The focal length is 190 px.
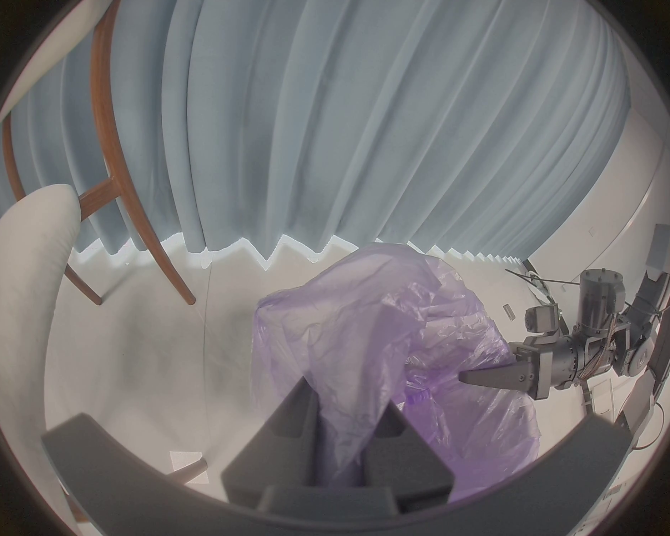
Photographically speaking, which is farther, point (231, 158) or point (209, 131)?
point (231, 158)

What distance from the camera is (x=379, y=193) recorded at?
23.00 inches

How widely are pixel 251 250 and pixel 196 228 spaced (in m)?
0.210

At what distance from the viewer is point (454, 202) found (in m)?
0.667

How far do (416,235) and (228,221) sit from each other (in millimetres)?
780

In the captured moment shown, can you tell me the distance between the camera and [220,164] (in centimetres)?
36.8

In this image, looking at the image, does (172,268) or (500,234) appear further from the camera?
(500,234)

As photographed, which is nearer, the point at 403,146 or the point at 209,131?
the point at 209,131

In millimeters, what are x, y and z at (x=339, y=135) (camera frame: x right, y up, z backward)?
(11, 326, -398)

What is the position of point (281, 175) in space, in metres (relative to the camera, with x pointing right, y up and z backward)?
(-0.130, 0.228, -0.417)

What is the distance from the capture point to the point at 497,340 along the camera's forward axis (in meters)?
0.136

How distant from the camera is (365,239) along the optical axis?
0.733 metres

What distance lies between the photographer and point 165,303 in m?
0.414

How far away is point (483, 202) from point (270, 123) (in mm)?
923

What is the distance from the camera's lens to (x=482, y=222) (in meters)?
0.848

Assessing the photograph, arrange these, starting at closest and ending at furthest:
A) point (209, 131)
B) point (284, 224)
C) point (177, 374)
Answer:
point (209, 131) < point (177, 374) < point (284, 224)

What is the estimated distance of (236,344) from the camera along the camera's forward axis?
0.427 meters

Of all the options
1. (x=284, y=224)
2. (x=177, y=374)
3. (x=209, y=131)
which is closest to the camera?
(x=209, y=131)

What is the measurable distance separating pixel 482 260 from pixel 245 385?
1.636 meters

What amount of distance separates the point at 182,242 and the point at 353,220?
0.641 metres

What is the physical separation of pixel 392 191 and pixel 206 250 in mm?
657

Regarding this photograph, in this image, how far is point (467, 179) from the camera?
57.7 cm

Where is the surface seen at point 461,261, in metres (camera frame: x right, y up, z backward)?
(0.819, 0.047, -1.070)
